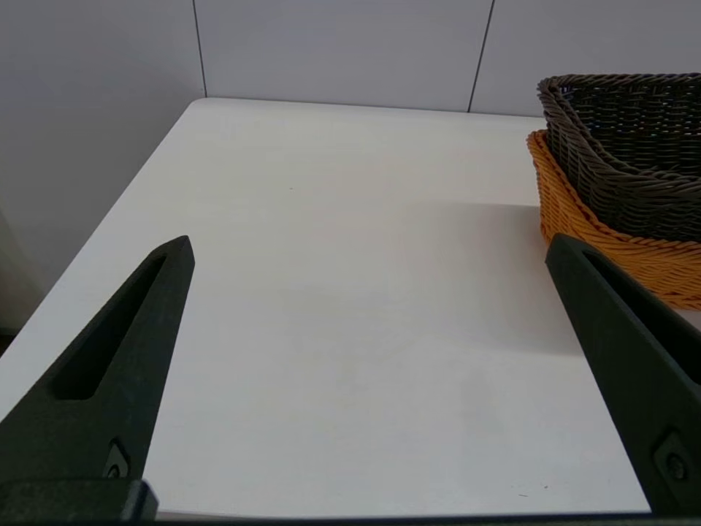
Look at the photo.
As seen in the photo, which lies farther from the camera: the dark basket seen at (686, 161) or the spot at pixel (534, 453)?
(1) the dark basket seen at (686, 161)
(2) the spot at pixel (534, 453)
1
